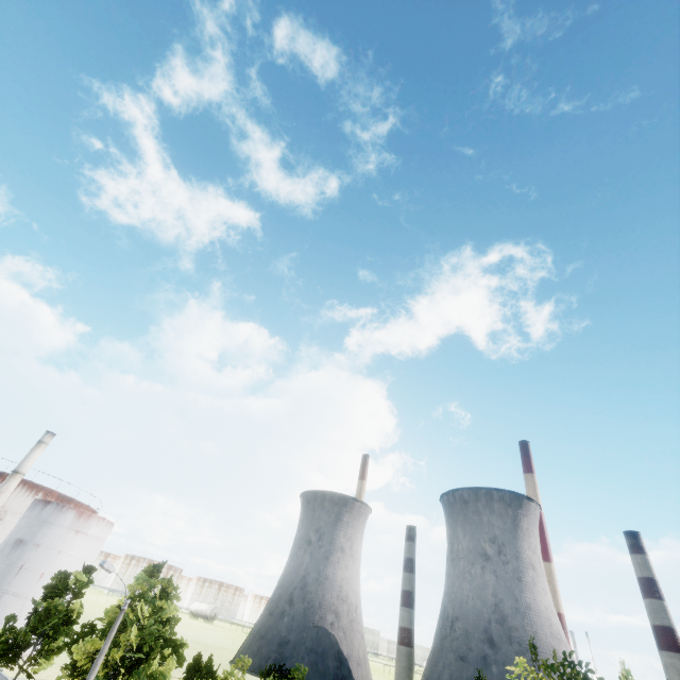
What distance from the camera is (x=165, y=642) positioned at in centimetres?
2575

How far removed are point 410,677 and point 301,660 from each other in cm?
2564

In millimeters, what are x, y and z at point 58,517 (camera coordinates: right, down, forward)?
(-43550, 27579, 52688)

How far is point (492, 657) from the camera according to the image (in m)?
62.4

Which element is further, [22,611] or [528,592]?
[528,592]

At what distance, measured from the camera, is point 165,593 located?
23406mm

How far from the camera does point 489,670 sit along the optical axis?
60906 mm

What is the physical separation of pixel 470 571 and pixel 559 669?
7910 cm

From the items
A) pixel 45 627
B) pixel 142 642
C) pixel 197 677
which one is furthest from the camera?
pixel 45 627

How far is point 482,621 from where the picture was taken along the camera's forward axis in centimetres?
6719

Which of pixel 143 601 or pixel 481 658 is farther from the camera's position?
pixel 481 658

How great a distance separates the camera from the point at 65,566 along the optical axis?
168ft

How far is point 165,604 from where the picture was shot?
22.7m

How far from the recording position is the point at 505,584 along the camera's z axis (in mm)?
70812

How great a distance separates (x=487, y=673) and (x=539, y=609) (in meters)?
16.6

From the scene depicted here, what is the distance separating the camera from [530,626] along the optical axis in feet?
215

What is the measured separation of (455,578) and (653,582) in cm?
3734

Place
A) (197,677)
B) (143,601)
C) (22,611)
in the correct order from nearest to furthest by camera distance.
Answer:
1. (197,677)
2. (143,601)
3. (22,611)

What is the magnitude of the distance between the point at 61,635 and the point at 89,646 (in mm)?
12967

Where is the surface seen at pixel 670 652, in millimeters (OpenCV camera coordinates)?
(58254, 55075, 59844)

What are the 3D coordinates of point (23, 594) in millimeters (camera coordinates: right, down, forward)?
(-43782, 35247, 47094)

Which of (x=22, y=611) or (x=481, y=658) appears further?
(x=481, y=658)

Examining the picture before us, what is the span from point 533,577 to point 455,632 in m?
20.3
